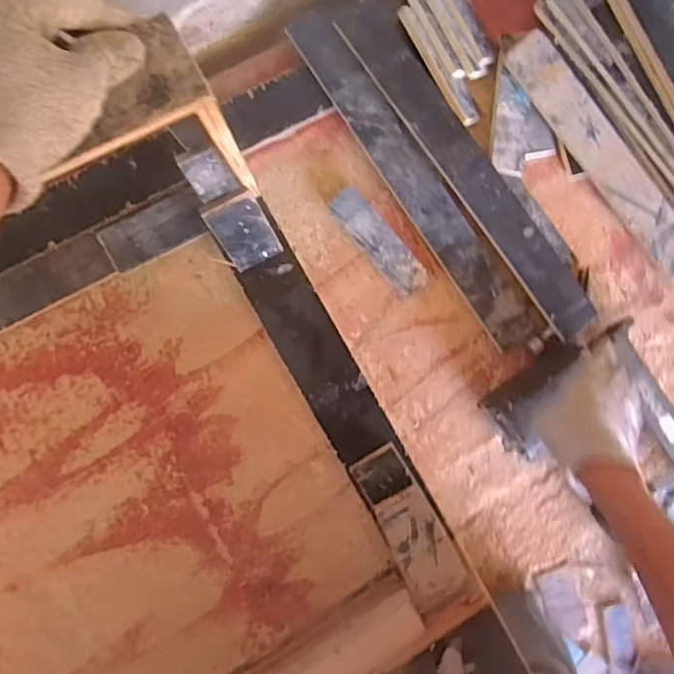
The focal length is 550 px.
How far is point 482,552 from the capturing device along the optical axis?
0.777 m

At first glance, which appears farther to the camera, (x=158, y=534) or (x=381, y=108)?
(x=158, y=534)

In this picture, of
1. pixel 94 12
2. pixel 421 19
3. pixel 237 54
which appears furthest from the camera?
pixel 237 54

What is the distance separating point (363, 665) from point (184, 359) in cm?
39.9

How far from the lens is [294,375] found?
2.453ft

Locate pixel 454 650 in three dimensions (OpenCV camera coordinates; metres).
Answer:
(0.115, 0.286, 0.563)

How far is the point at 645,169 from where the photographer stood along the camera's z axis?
0.704 meters

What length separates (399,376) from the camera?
753 mm

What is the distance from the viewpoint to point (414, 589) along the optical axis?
65.4cm

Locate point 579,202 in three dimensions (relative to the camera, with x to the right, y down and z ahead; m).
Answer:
(0.343, -0.191, 0.730)

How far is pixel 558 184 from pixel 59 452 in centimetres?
73.9

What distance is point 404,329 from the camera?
74.7 centimetres

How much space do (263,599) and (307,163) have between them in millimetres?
564

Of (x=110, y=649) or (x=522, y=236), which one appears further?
(x=110, y=649)

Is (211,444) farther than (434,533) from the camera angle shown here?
Yes

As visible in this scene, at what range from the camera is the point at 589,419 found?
1.798 feet

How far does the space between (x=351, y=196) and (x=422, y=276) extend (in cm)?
14.2

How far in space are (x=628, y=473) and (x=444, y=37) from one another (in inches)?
22.28

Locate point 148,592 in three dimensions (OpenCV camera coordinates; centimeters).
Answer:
(-22.6, 30.6, 77.8)

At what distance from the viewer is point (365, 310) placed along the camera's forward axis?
2.438 ft

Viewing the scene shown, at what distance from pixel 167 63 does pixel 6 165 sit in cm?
11.8

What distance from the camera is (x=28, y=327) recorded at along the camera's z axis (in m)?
0.746

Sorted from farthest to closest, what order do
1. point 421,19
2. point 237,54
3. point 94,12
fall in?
point 237,54
point 421,19
point 94,12
